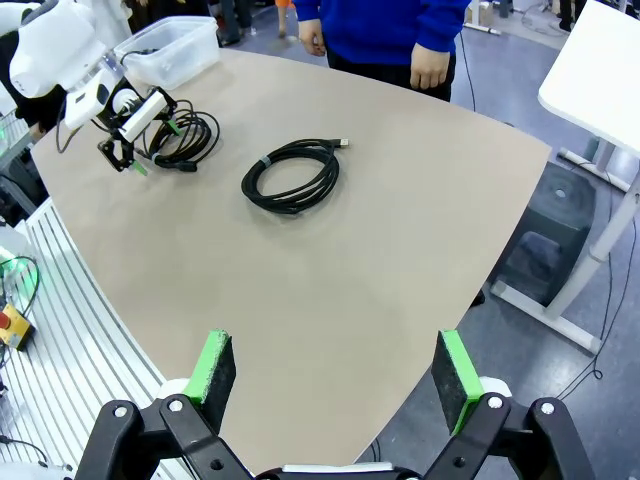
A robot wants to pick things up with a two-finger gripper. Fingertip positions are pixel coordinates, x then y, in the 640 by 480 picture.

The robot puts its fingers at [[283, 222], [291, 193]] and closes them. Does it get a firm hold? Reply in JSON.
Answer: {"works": true}

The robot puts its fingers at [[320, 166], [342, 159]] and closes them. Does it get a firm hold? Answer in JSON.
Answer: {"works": true}

